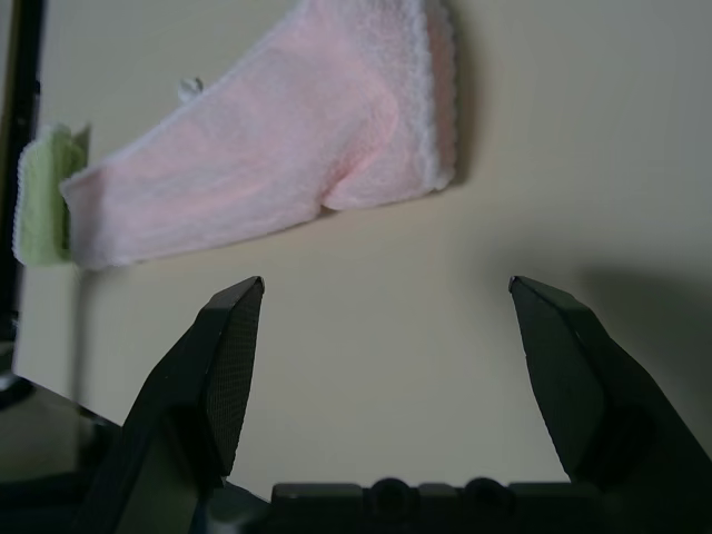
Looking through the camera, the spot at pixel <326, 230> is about twenty-seven centimetres away.
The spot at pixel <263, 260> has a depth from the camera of thirty centimetres.
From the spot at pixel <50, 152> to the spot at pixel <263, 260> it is thirty-seven centimetres.
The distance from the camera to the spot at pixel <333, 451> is twenty-six centimetres.
